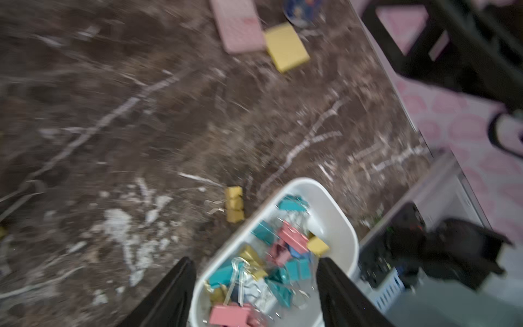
The forward distance from the fingertips along the approach axis to the white storage box near (341,218) is 0.163 m.
The left/right gap between the gripper fingers and the white storage box near (341,218) measures 0.138 m to the right.
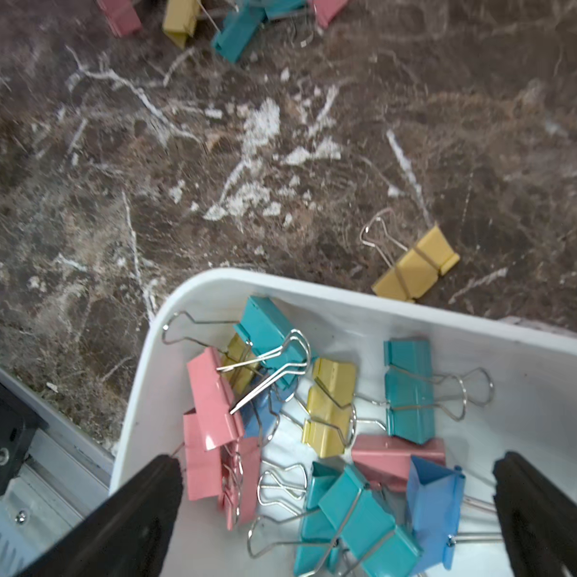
The forward distance from the fingertips along the approach axis to the storage box near (573,399) is 0.062 m.
The left/right gap between the gripper fingers and the storage box near (573,399) measures 0.122 m to the right.
